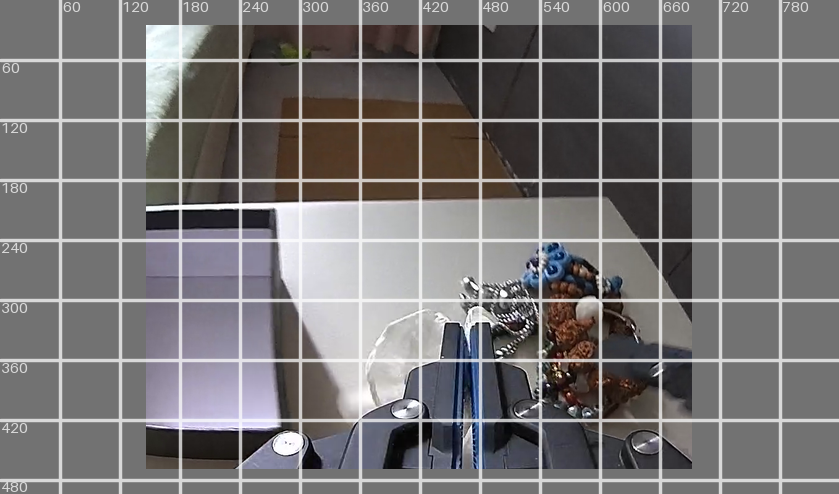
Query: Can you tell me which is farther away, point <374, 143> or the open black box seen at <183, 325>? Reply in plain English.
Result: Of point <374, 143> and the open black box seen at <183, 325>, the one sitting further away is point <374, 143>.
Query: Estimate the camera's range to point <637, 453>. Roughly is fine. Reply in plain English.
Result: Measured from the camera, point <637, 453> is 6 cm away.
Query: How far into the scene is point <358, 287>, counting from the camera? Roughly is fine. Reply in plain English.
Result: Point <358, 287> sits 24 cm from the camera.
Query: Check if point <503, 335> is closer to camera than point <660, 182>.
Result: yes
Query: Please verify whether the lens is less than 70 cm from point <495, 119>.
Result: no
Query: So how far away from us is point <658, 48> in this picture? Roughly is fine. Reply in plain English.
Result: Measured from the camera, point <658, 48> is 56 cm away.
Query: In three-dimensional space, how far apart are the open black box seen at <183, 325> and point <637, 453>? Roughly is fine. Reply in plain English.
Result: Taking depth into account, the open black box seen at <183, 325> and point <637, 453> are 22 cm apart.
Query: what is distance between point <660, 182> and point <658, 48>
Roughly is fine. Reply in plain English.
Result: The distance separating point <660, 182> and point <658, 48> is roughly 27 cm.
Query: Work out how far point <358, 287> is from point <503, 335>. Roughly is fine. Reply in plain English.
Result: The distance separating point <358, 287> and point <503, 335> is roughly 10 cm.
